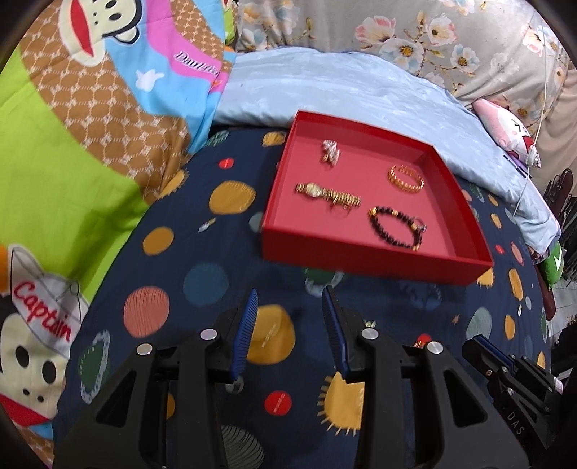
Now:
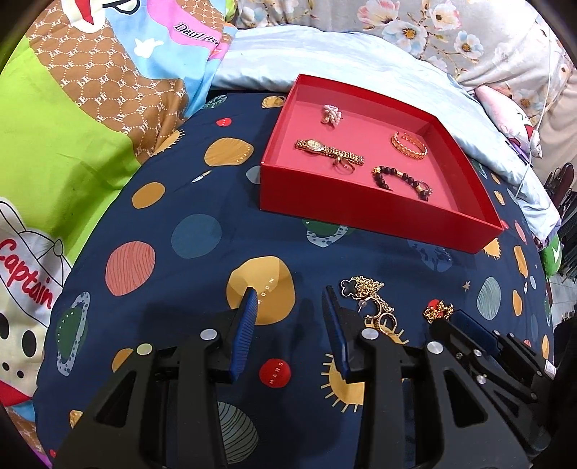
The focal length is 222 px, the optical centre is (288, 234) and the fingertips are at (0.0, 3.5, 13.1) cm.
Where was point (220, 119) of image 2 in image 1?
[223, 160]
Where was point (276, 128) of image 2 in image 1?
[277, 178]
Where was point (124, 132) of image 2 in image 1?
[131, 176]
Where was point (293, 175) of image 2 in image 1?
[292, 235]
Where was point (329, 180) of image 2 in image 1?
[324, 239]
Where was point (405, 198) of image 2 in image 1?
[397, 251]
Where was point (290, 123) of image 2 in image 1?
[290, 163]
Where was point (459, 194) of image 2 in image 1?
[453, 228]
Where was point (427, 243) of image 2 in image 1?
[419, 281]
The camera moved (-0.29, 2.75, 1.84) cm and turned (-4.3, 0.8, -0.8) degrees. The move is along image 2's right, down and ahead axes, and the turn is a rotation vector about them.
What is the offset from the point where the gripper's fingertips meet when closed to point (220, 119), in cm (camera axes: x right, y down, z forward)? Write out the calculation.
Match in image 1: (223, 160)
Lens distortion: too large to triangulate
Depth by eye: about 25.6 cm
Right of the camera: about -9.0 cm
Down from the camera: about -15.1 cm
From the fingertips = (right, down, depth) - fingertips = (-9.0, -15.1, 25.6) - (0.0, 3.5, 13.1) = (-9.0, -18.6, 12.5) cm
Between the fingers? no
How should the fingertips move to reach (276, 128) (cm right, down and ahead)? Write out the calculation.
Match in image 1: (277, 178)
Lens distortion: too large to triangulate
Depth by eye: about 16.6 cm
Right of the camera: about -1.0 cm
Down from the camera: about -8.6 cm
From the fingertips = (right, down, depth) - fingertips = (-1.0, -8.6, 16.6) - (0.0, 3.5, 13.1) = (-1.0, -12.1, 3.5) cm
Between the fingers? no
